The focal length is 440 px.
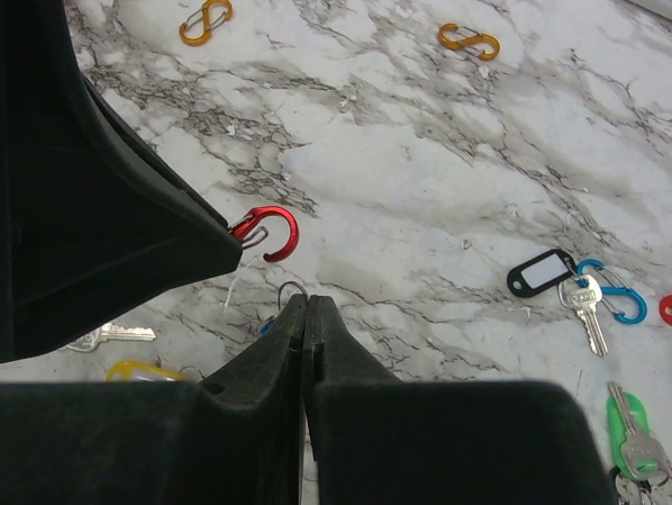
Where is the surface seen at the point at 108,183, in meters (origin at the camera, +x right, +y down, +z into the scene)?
(-0.055, -0.017, 0.106)

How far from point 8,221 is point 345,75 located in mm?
298

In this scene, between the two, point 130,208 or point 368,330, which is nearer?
point 130,208

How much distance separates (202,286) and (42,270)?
17.4cm

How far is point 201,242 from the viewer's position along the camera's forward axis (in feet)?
0.483

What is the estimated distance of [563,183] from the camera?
323 mm

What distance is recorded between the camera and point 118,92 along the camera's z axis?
1.058 feet

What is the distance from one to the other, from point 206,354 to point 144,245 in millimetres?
154

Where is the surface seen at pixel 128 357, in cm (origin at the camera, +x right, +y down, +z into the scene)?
(-12.4, 6.2, 26.2)

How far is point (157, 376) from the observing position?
0.255 meters

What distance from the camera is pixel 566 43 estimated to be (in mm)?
369

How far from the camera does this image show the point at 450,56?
0.355 metres

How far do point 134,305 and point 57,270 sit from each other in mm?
34

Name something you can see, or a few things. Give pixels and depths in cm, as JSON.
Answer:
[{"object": "red clip", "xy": [273, 233], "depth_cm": 29.5}]

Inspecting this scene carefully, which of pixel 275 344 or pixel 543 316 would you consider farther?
pixel 543 316

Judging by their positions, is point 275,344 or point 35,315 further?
point 35,315

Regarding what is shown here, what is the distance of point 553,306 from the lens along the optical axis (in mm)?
291

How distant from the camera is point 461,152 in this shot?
326 mm
